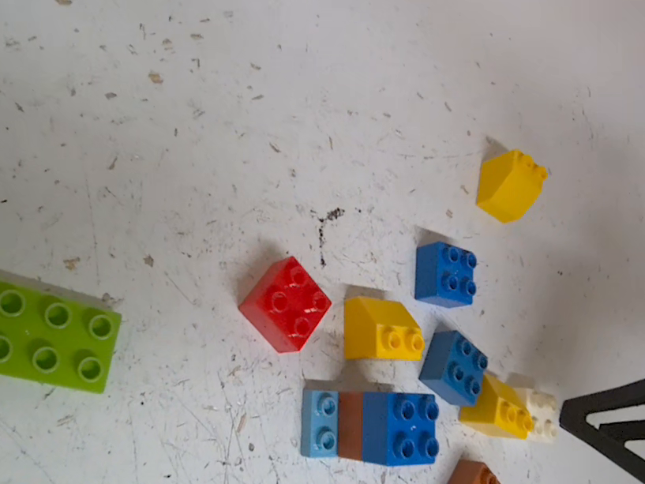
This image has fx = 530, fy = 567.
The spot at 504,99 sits 41.5 centimeters from the camera.
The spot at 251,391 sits 24.9 centimeters from the camera.
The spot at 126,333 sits 22.2 centimeters from the camera.
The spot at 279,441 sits 25.2 centimeters from the camera.
